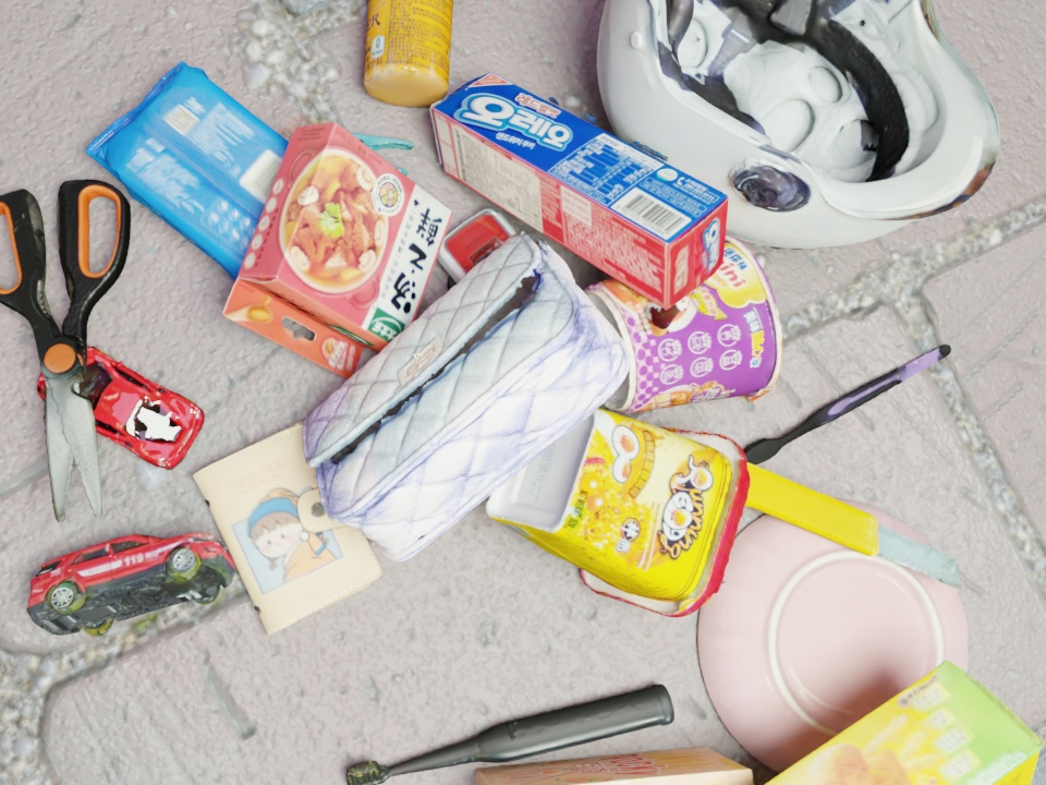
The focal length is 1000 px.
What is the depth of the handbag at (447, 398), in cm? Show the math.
Opposite edges: (326, 514), (588, 297)
Physical size across the view ≈ 20.1 cm
Size in pixels = √((588 - 326)² + (514 - 297)²) = 340 px
Depth = focal length · physical size / size in pixels = 1000 · 20.1 / 340 = 59.1 cm
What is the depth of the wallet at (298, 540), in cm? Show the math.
Opposite edges: (248, 446), (325, 608)
Physical size across the view ≈ 11.6 cm
Size in pixels = √((325 - 248)² + (608 - 446)²) = 179 px
Depth = focal length · physical size / size in pixels = 1000 · 11.6 / 179 = 64.8 cm
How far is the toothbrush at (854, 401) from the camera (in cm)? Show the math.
Opposite edges: (747, 459), (950, 349)
Physical size across the view ≈ 16.4 cm
Size in pixels = √((950 - 747)² + (459 - 349)²) = 231 px
Depth = focal length · physical size / size in pixels = 1000 · 16.4 / 231 = 71.0 cm
